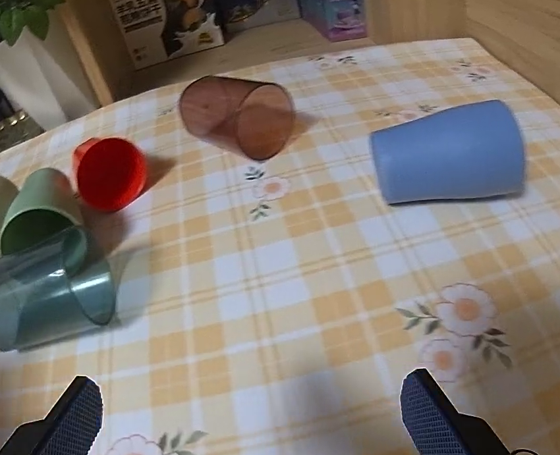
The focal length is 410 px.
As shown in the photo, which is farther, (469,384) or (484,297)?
(484,297)

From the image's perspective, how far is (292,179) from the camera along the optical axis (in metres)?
0.34

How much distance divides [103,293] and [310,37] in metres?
0.57

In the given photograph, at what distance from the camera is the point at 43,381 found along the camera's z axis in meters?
0.23

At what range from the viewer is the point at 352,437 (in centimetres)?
18.3

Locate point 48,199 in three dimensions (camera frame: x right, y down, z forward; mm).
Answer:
(-169, -24, 266)

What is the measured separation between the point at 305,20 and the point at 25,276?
713 mm

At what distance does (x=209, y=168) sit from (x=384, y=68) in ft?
0.88

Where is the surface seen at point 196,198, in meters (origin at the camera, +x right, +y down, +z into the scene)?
(-0.070, -0.025, 0.338)

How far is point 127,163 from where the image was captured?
35.2 centimetres

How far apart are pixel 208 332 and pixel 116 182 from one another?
18.8 cm

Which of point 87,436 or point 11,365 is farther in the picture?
point 11,365

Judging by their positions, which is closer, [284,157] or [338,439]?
[338,439]

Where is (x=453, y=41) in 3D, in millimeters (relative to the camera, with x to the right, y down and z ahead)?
(258, -279, 520)

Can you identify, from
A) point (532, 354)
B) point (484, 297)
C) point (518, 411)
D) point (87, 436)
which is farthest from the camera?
point (484, 297)

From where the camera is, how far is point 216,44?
69.3 centimetres

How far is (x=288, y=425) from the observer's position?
0.632ft

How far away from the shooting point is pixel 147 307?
0.26 meters

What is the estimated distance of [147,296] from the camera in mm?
270

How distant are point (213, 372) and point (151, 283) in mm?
88

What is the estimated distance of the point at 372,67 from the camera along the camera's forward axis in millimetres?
483

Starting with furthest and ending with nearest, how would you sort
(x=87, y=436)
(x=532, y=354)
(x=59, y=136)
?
1. (x=59, y=136)
2. (x=532, y=354)
3. (x=87, y=436)

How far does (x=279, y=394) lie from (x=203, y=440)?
0.05 metres
